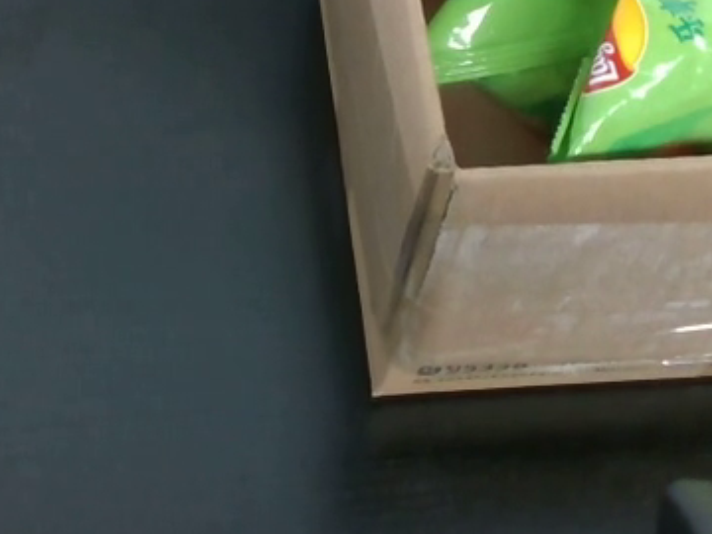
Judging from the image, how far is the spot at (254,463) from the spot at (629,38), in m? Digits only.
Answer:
0.195
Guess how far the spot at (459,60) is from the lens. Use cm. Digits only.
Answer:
39.4
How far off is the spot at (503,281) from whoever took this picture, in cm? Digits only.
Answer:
36.0
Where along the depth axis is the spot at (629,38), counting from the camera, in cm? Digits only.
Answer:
34.2
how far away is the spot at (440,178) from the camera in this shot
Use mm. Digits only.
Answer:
315
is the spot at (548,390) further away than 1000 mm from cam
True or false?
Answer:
False
